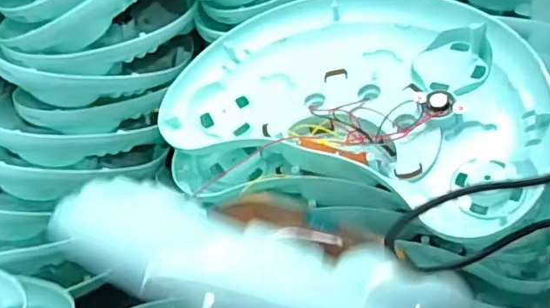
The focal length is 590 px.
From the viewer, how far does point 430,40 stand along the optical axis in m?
0.535

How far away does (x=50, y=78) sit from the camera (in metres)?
0.533

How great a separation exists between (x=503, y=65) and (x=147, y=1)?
400mm

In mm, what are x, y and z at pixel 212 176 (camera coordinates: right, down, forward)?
(-59, 22, 570)

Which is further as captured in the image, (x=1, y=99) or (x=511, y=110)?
(x=1, y=99)

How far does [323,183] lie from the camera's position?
0.504 m

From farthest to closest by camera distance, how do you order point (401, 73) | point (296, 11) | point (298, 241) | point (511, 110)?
point (296, 11) > point (401, 73) > point (511, 110) > point (298, 241)

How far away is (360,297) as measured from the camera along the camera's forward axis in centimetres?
27.8

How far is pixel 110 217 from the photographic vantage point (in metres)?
0.359

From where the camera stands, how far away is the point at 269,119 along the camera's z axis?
550 millimetres

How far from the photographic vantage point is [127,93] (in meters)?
0.574

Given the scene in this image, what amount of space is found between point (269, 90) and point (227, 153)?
74mm

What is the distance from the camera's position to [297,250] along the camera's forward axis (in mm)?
304

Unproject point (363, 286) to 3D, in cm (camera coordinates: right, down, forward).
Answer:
(4.2, 6.4, 28.1)

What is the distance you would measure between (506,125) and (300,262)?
0.254 meters

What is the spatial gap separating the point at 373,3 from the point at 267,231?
1.063ft

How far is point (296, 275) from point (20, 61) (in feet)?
1.154

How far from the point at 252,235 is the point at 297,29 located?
318mm

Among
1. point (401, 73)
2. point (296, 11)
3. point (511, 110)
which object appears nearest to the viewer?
point (511, 110)

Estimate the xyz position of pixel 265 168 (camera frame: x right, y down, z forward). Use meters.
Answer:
(-0.009, 0.014, 0.557)

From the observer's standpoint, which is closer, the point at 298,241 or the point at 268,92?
the point at 298,241

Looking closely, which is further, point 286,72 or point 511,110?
point 286,72

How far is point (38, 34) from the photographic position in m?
0.505
